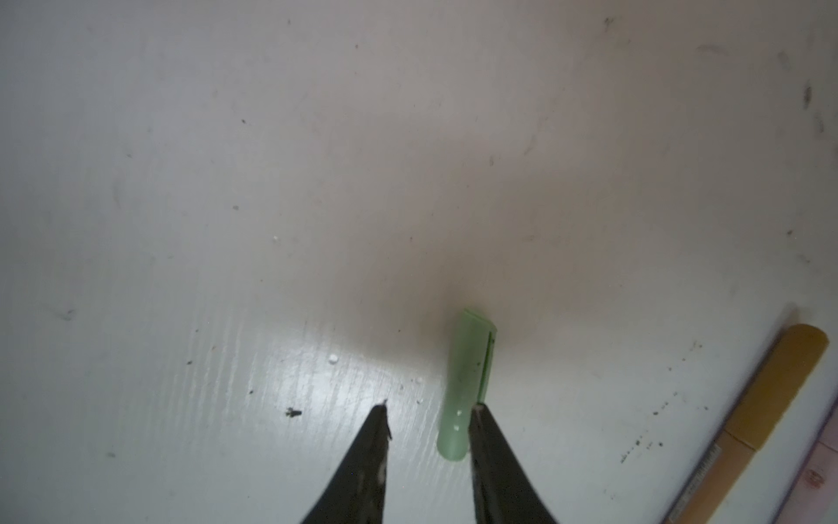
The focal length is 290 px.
The real-world length of the pale green pen cap seen at (467, 367) comes to approximately 7 centimetres.
A string stretched from the capped brown pen seen at (761, 399) to the pale green pen cap seen at (467, 367) would measure 14 centimetres.
The camera is separated from the capped brown pen seen at (761, 399) by 14 centimetres.
